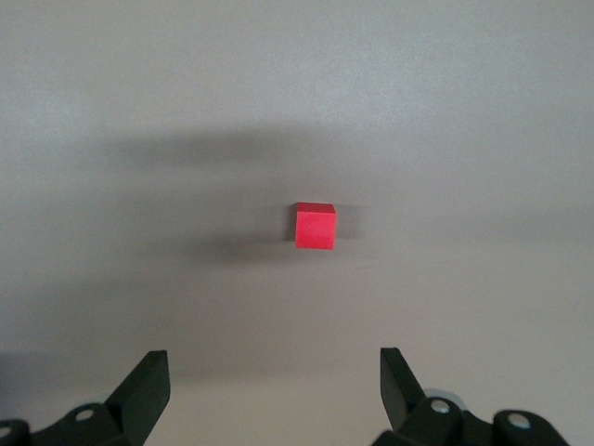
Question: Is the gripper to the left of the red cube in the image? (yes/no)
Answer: Yes.

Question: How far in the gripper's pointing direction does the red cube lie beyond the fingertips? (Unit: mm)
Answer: 166

